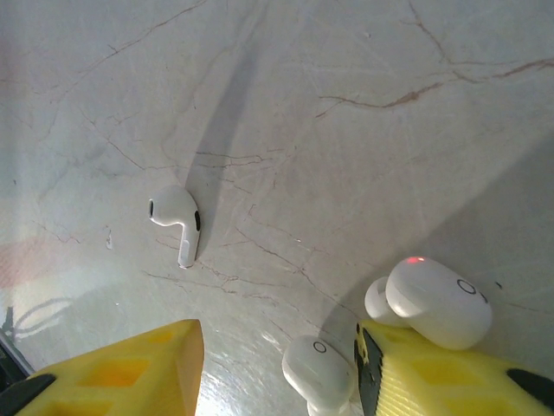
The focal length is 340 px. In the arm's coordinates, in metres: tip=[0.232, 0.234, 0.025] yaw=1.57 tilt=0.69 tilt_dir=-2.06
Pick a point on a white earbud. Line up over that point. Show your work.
White earbud: pixel (316, 370)
Going straight down, the gripper lands at: (308, 315)
Error right in the picture ≈ 0.007 m
Error up in the picture ≈ -0.011 m
Picture right, in the arm's axes = (cos(yaw), sin(yaw)) = (cos(1.57), sin(1.57)) = (0.001, 1.000)
Picture up, in the arm's axes = (-sin(yaw), cos(yaw)) = (-1.000, 0.001)
Move = error right × picture right + error up × picture up = 0.007 × (0.001, 1.000) + (-0.011) × (-1.000, 0.001) = (0.011, 0.007) m
Goal = tip + move = (0.232, 0.234) + (0.011, 0.007) = (0.243, 0.241) m
Distance to move = √(0.011² + 0.007²) = 0.013 m
Lined up to begin with (within 0.02 m)? 0.013 < 0.02, so yes
